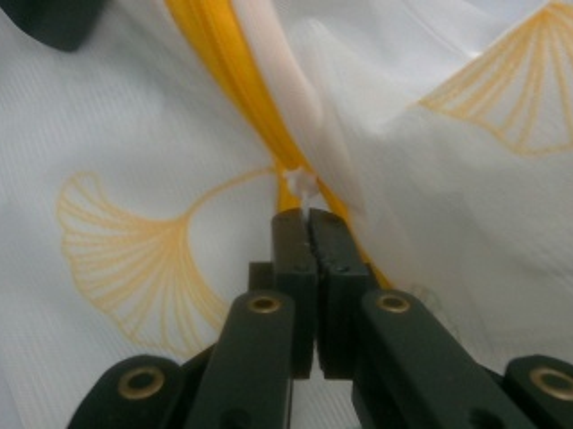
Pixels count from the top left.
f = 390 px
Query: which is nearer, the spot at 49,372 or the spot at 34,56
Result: The spot at 49,372
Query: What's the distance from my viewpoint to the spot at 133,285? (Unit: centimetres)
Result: 12.7 centimeters
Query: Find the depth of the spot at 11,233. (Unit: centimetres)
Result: 13.1 centimeters
